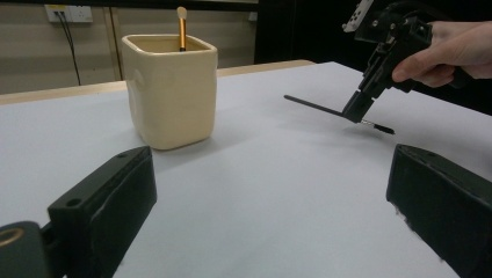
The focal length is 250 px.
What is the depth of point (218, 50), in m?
1.754
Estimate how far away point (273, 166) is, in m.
0.285
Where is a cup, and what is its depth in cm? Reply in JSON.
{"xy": [169, 75], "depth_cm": 23.5}
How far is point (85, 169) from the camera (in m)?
0.247
